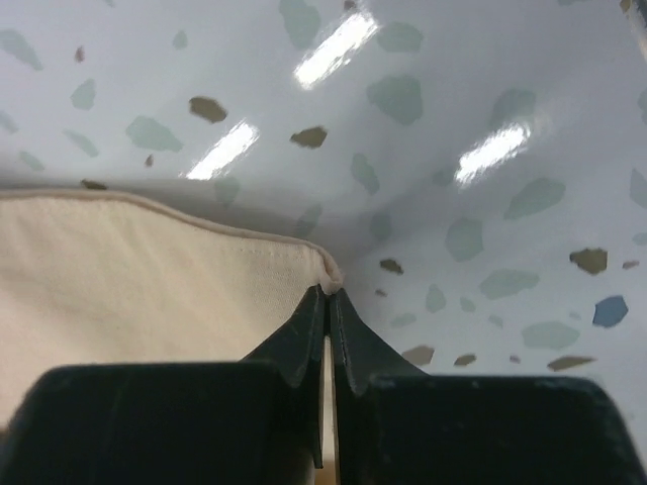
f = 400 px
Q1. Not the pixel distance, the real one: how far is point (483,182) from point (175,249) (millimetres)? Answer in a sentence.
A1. Measured point to point, point (483,182) and point (175,249) are 124 millimetres apart.

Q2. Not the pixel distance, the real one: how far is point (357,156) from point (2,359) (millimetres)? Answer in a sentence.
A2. Measured point to point, point (357,156) and point (2,359) are 241 millimetres apart.

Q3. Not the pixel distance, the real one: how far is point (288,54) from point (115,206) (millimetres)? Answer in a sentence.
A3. Measured point to point, point (288,54) and point (115,206) are 94 millimetres apart.

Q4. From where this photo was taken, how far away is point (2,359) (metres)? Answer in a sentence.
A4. The depth of point (2,359) is 0.230 metres.

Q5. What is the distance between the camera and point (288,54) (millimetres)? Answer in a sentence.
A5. In camera coordinates, point (288,54) has a depth of 128 millimetres.

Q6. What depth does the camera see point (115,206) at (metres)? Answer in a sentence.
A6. The range from the camera to point (115,206) is 0.162 metres.

